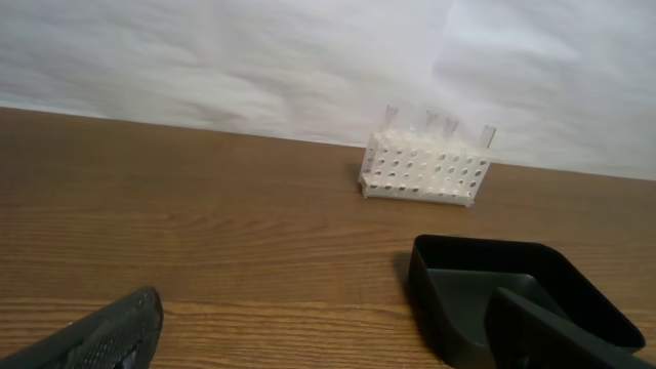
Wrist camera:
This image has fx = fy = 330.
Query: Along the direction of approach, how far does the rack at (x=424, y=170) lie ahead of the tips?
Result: 15.3in
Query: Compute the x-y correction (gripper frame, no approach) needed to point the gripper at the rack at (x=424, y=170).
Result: 5.1in right / 5.0in down
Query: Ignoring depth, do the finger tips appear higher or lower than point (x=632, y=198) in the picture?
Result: lower
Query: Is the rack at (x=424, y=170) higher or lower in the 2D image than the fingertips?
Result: higher
